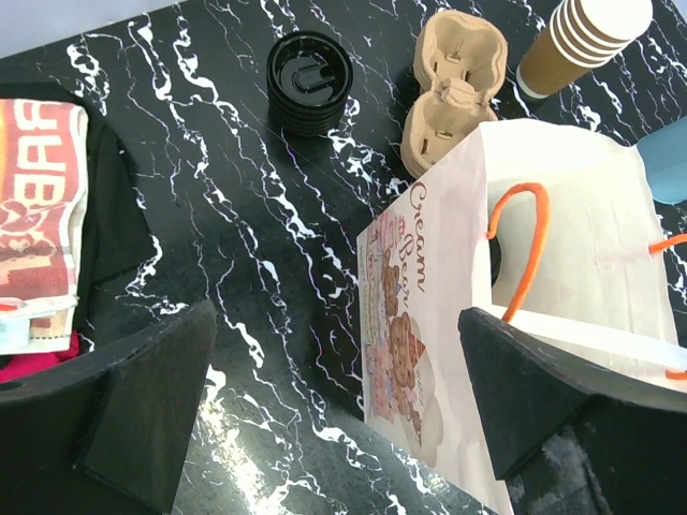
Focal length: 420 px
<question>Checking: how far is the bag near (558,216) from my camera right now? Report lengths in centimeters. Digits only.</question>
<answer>32.5</answer>
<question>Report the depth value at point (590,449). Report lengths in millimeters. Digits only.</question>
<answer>71</answer>
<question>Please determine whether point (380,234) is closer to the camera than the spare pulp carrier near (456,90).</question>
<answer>yes</answer>
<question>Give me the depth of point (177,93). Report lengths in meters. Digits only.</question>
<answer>0.480</answer>
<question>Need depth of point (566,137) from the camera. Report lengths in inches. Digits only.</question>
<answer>9.8</answer>
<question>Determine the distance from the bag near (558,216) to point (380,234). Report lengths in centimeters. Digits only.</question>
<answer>15.2</answer>
